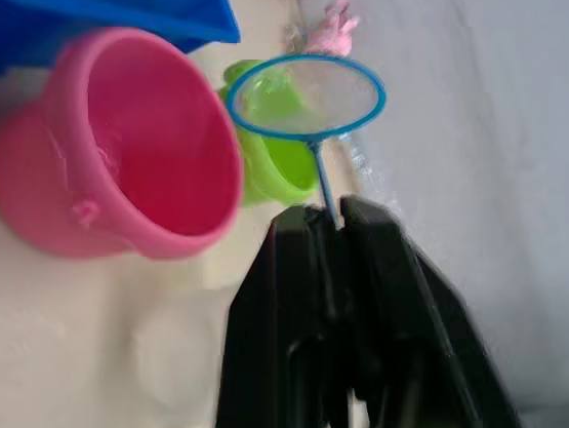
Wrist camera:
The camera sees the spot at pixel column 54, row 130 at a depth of 0.160 meters.
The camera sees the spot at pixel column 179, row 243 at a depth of 0.186 meters.
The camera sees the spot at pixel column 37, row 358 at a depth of 0.217 meters.
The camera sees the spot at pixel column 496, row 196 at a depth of 0.723 meters.
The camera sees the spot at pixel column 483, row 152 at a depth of 0.710 meters.
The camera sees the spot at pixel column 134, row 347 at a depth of 0.268 meters.
